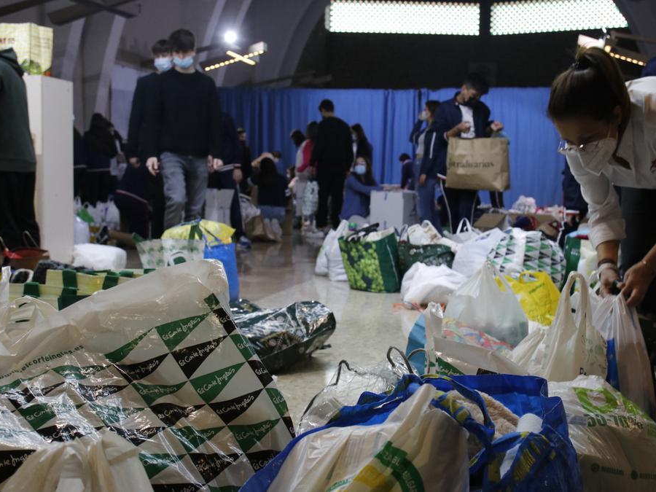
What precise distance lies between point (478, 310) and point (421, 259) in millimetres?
2153

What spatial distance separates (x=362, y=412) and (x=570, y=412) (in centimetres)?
57

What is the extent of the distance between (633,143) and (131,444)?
1474 millimetres

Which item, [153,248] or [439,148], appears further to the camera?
[439,148]

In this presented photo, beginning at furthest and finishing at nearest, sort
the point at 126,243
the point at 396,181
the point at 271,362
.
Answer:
1. the point at 396,181
2. the point at 126,243
3. the point at 271,362

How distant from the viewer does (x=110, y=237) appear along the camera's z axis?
7.77 meters

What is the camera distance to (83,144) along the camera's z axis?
959 centimetres

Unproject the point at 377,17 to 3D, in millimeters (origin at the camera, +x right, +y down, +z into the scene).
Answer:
(1073, -4978, 15037)

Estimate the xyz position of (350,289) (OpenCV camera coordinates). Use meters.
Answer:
(0.16, 0.29, 4.65)

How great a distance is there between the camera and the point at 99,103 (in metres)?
11.5

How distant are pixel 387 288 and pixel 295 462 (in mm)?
3594

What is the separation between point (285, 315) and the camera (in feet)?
8.59

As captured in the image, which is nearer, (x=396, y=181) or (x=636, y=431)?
(x=636, y=431)

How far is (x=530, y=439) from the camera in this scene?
97 centimetres

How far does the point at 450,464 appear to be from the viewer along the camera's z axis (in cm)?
91

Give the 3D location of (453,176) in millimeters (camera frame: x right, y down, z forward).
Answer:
(1030, -567, 5631)

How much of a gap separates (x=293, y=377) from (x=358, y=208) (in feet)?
23.1

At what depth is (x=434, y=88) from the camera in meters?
14.7

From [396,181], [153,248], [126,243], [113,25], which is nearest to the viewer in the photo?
[153,248]

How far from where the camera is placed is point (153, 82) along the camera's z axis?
4817mm

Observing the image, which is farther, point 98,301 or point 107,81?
point 107,81

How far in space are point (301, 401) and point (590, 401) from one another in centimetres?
98

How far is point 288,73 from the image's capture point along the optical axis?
52.4 ft
